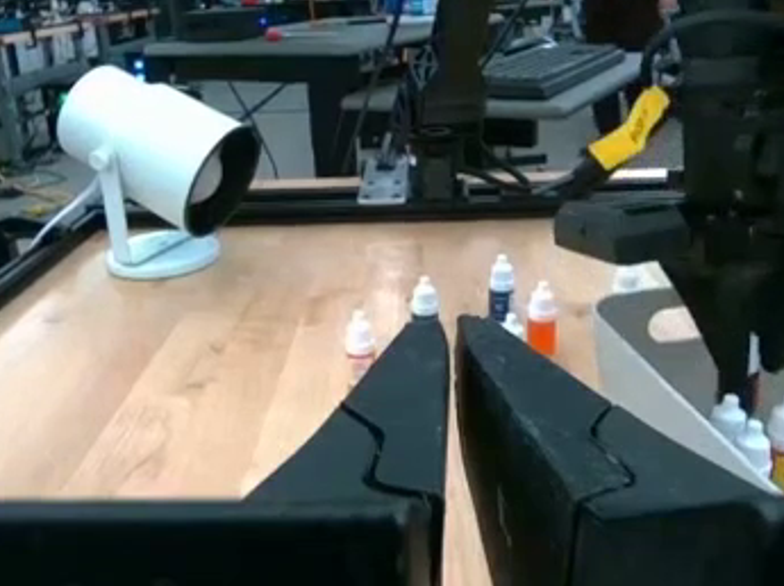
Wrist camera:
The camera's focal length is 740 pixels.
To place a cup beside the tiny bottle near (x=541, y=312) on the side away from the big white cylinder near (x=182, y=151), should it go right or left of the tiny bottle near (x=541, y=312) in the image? Right
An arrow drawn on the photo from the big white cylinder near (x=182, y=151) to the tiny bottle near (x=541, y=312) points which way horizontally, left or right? Right
